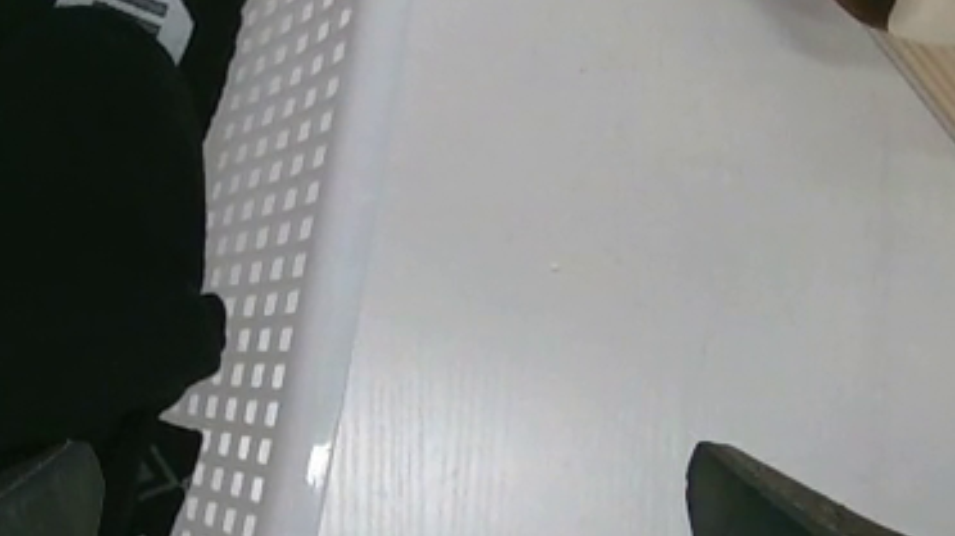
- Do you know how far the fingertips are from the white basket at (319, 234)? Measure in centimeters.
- Distance is 12.0 centimeters.
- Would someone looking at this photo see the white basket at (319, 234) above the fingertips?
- Yes.
